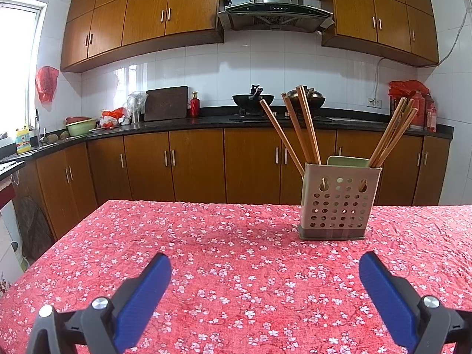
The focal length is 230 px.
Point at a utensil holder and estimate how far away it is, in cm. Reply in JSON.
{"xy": [340, 188], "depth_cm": 36.1}
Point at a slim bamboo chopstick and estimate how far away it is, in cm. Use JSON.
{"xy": [300, 91], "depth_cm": 27.5}
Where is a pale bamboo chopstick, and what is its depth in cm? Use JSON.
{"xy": [298, 165], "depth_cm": 36.2}
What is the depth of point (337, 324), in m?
0.23
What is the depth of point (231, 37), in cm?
164.6
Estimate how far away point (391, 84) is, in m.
1.79
